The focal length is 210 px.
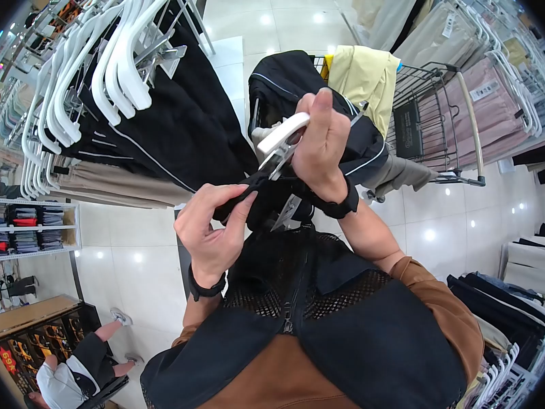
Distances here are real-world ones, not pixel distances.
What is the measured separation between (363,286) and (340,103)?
2.301 ft

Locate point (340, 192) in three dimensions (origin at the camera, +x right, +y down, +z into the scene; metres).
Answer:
(0.083, -0.014, 0.247)

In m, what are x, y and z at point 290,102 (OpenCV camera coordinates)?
(0.066, -0.366, 0.687)

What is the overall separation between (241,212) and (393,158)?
55.9cm

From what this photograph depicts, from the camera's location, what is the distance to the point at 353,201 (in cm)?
25.4

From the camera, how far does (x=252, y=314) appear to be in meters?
0.234

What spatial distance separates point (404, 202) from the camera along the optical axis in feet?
4.560

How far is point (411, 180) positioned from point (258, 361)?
2.326 feet

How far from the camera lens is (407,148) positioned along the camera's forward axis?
0.743 metres

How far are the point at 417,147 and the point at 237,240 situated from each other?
2.754 feet

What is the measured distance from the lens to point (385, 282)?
0.229 m

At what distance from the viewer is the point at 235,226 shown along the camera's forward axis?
22.1 cm

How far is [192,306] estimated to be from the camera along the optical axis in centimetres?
30.4

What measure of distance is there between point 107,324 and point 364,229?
2545 mm

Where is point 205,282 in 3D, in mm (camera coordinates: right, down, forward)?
(-88, 102, 251)

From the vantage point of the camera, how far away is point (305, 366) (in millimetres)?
146

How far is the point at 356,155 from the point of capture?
1.885 ft
